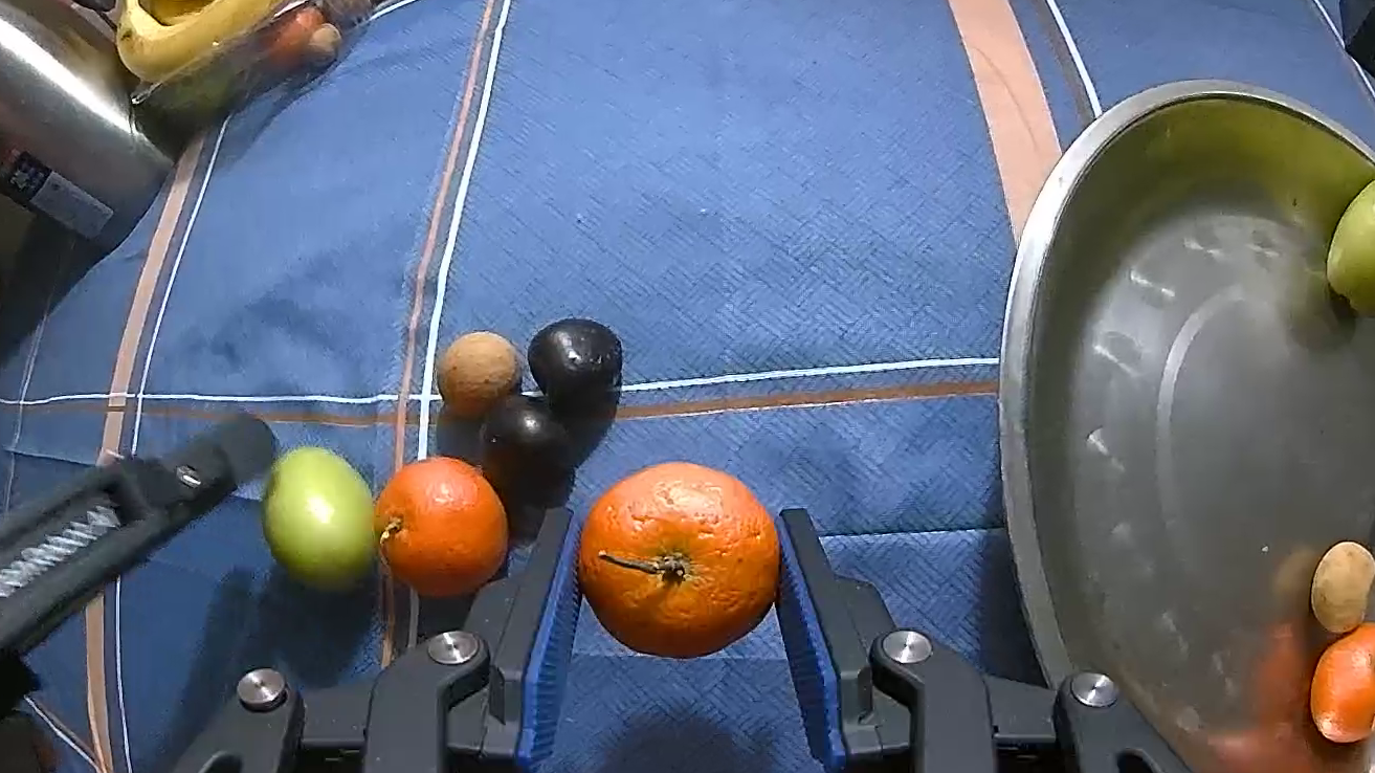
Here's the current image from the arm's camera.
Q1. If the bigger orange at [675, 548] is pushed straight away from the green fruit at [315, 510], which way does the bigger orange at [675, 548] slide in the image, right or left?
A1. right

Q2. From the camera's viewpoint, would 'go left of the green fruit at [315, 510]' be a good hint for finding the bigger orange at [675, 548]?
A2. no

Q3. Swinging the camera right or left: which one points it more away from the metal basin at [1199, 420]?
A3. left

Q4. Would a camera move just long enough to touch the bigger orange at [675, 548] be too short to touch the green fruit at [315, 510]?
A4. yes

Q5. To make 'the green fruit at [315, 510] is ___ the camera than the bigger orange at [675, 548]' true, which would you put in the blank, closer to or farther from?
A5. farther from

